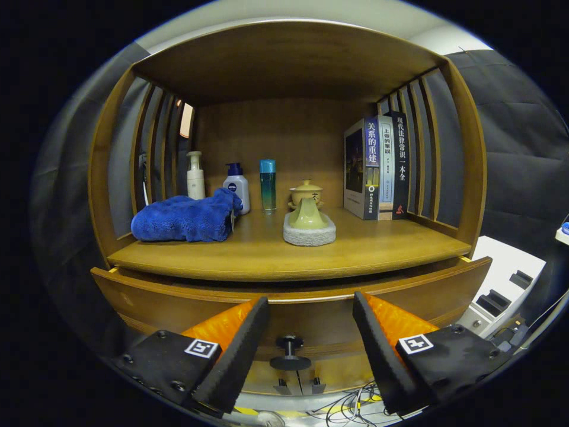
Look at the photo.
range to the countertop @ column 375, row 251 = 21 cm.
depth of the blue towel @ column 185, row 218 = 25 cm.
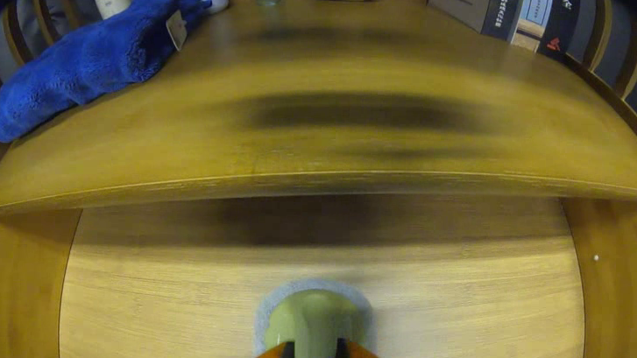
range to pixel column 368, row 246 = 20 cm.
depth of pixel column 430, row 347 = 15 cm.
